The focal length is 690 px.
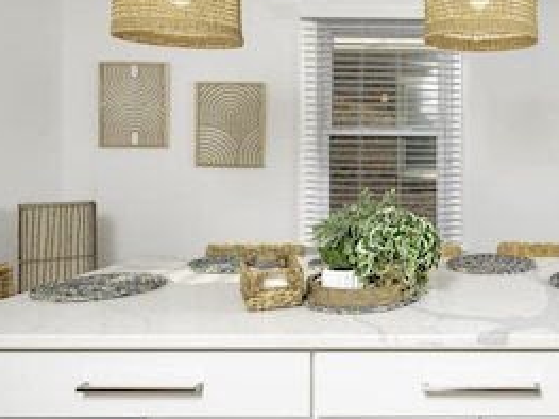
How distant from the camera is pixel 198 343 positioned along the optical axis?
5.15 ft

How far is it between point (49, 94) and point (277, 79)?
1.28 m

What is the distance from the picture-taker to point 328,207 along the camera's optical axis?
13.5ft

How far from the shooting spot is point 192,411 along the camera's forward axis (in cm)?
160

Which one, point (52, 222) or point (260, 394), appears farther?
point (52, 222)

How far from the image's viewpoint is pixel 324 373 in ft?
5.11

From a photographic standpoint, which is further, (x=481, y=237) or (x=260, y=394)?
(x=481, y=237)

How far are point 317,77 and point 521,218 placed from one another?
1449mm

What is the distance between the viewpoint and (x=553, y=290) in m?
1.97

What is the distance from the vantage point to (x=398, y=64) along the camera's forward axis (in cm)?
402

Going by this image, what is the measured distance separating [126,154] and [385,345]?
3.05m

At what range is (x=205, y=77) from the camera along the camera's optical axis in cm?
420

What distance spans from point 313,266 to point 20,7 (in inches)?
94.1

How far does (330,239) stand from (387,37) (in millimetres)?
2479

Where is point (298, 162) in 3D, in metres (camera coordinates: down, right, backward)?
(-0.27, 0.13, -4.11)

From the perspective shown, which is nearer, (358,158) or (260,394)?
(260,394)

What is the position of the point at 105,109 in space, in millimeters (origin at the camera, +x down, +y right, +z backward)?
(-569, -977, -4283)

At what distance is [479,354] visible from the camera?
1.51 metres

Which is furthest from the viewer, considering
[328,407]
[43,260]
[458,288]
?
[43,260]

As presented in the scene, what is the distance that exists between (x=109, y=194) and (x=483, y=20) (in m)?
2.81

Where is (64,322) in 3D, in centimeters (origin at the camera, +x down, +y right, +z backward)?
(27, -50, -175)

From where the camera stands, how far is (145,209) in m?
4.28

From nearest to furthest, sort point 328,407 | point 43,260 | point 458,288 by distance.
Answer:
point 328,407 < point 458,288 < point 43,260
